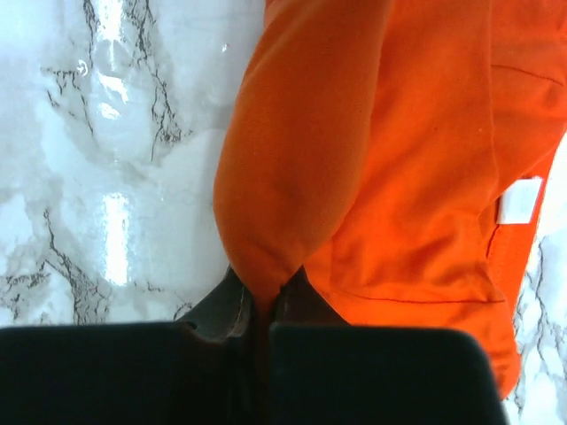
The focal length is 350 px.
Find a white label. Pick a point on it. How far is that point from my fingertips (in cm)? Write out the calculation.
Where the fingertips would meet: pixel (271, 260), depth ≈ 14.9 cm
White label: pixel (518, 201), depth ≈ 19.7 cm
Forward = object depth - fingertip depth = 19.7 - 14.9 = 4.8 cm
Right of the fingertips ≈ 13.9 cm
Down from the fingertips ≈ -2.7 cm
Straight-line distance = sqrt(forward^2 + right^2 + down^2) = sqrt(4.8^2 + 13.9^2 + (-2.7)^2) = 15.0 cm
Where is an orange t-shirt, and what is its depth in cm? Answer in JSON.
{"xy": [388, 119], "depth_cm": 16.9}
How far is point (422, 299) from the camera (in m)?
0.19
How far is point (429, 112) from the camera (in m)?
0.17
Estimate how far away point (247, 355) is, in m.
0.07
